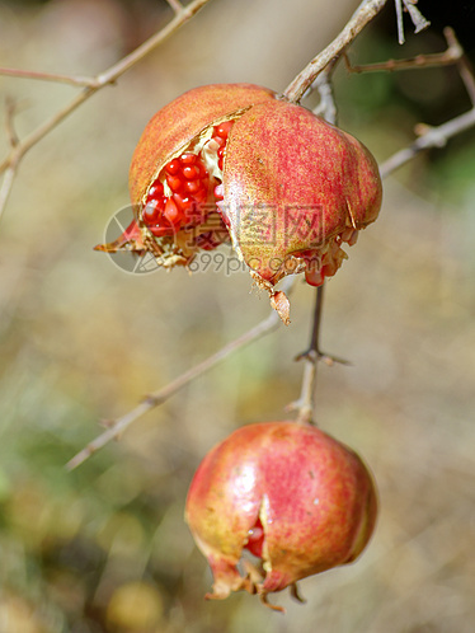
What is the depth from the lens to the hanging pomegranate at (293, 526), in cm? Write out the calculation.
Edges: (185, 513), (378, 513)
Actual span across the line of sight ≈ 6.8 cm
Apparent span = 378 - 185 = 193 px
Focal length ≈ 2820 px
Distance = focal length × actual span / apparent span = 2820 × 6.8 / 193 = 99.4 cm
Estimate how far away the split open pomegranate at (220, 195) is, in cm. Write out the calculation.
Edges: (146, 125), (378, 216)
Actual span across the line of sight ≈ 8.2 cm
Apparent span = √((378 - 146)² + (216 - 125)²) = 249 px
Distance = focal length × actual span / apparent span = 2820 × 8.2 / 249 = 92.9 cm
